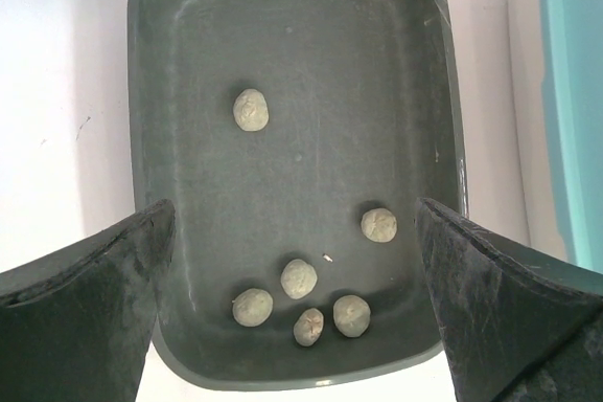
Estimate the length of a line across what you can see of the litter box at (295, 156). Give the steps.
Actual span ≈ 25.7 cm
Endpoints: (133, 169), (462, 144)
Span in pixels = √((462 - 133)² + (169 - 144)²) = 330 px
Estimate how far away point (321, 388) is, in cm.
37.1
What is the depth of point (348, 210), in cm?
37.7
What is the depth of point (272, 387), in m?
0.306
